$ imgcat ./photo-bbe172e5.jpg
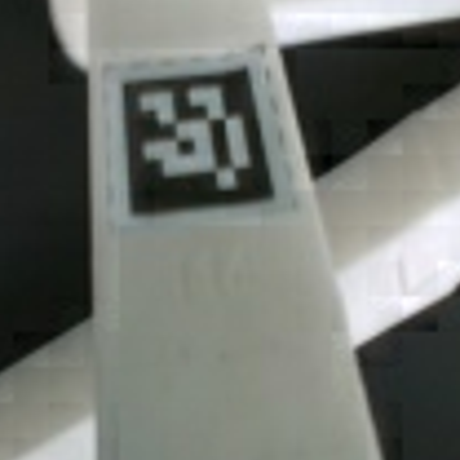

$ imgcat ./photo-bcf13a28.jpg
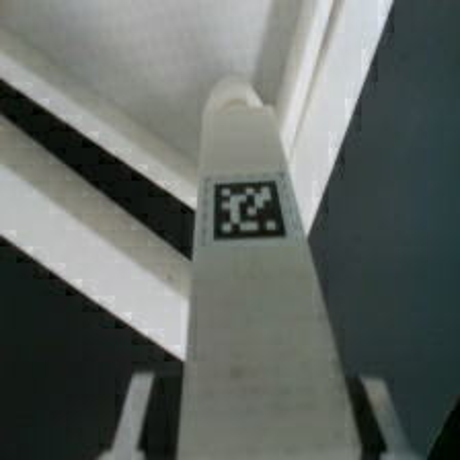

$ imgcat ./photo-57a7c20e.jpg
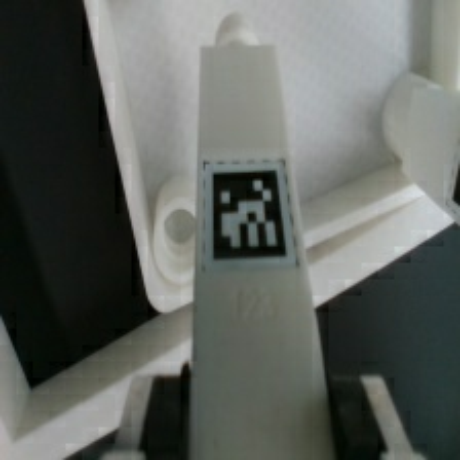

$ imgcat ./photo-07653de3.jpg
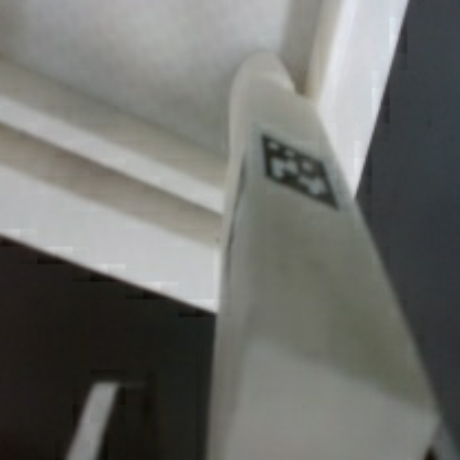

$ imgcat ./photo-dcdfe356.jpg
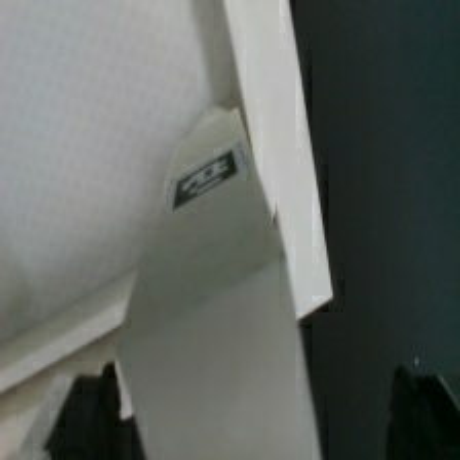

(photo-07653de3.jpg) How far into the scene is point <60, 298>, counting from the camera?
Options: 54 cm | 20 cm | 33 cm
20 cm

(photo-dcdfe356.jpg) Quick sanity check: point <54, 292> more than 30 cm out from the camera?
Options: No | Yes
No

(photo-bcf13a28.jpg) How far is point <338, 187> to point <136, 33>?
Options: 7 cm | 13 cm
13 cm

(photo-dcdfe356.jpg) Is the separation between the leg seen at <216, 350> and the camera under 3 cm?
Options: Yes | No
No

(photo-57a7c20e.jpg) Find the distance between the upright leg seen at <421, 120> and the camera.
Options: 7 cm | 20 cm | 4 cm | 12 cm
20 cm

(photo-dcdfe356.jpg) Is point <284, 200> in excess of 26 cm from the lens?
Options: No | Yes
No

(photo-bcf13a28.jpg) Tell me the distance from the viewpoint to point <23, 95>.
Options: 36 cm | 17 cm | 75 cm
17 cm

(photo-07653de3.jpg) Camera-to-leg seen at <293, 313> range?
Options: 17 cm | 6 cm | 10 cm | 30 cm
6 cm

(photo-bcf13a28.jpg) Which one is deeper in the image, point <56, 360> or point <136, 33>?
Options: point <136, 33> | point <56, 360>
point <56, 360>

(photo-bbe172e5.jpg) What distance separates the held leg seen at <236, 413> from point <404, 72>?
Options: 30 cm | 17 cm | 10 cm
17 cm

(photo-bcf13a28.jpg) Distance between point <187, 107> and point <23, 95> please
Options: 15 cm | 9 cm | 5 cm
9 cm

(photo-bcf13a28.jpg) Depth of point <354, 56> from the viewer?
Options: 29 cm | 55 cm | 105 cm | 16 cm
16 cm

